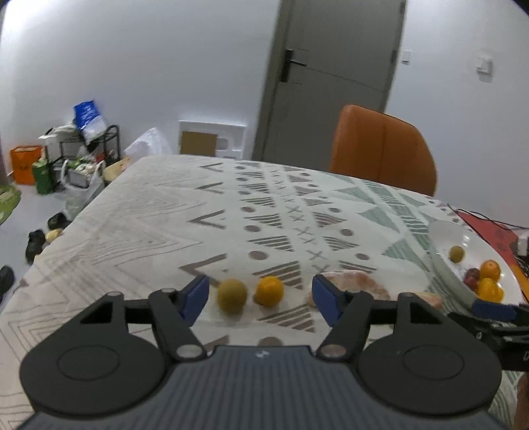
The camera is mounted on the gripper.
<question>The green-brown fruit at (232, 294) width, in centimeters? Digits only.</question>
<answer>2.3</answer>
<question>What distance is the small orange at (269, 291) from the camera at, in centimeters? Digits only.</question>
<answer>19.4</answer>
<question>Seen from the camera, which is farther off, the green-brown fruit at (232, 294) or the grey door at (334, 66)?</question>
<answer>grey door</answer>
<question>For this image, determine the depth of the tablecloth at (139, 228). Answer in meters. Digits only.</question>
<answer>0.245</answer>
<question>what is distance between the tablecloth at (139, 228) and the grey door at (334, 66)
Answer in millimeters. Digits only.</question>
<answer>1626</answer>
